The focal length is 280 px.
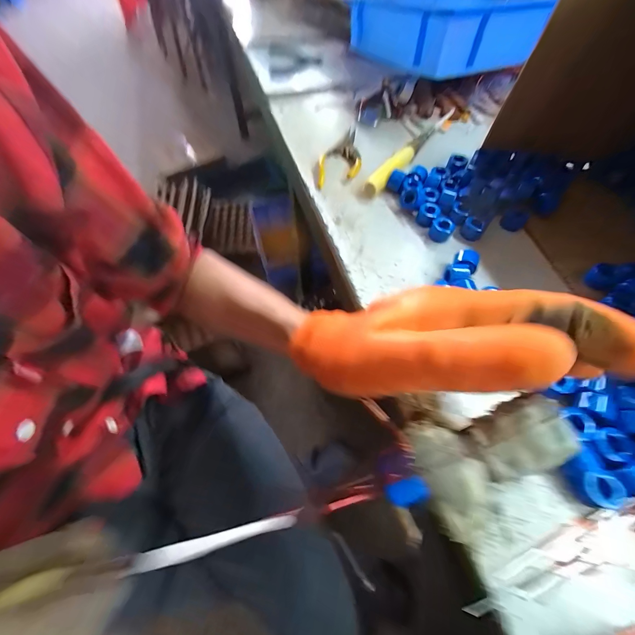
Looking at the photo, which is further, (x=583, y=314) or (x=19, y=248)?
(x=19, y=248)

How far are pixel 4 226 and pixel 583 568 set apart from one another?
1.488 ft

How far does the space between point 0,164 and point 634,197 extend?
0.71 meters

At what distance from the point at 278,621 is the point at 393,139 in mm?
688

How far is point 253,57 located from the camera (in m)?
0.66

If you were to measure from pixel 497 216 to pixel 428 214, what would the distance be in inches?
3.90

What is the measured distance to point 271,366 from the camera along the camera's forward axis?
102.1cm

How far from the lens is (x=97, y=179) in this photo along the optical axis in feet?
0.79

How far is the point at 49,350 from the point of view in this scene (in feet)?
0.69

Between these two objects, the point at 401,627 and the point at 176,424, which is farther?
the point at 401,627

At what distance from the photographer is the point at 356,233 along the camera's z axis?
36.7 centimetres

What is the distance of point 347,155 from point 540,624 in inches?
21.11

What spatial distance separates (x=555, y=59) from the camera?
37.1 cm

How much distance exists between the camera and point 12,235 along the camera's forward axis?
18.0cm

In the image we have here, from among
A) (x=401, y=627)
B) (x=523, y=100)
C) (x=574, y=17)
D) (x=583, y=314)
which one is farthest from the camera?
(x=401, y=627)

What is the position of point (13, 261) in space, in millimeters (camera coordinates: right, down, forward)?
(-198, -36, 185)

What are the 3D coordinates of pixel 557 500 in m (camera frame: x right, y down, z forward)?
(0.192, 0.147, 0.229)

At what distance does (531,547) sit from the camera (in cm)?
21.2

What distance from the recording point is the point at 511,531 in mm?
218

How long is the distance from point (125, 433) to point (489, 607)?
397mm

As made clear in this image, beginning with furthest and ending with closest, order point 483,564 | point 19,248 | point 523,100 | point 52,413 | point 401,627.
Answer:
point 401,627
point 523,100
point 52,413
point 483,564
point 19,248

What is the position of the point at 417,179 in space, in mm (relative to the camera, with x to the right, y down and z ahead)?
(139, -191, 396)

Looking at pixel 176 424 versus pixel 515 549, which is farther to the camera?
pixel 176 424
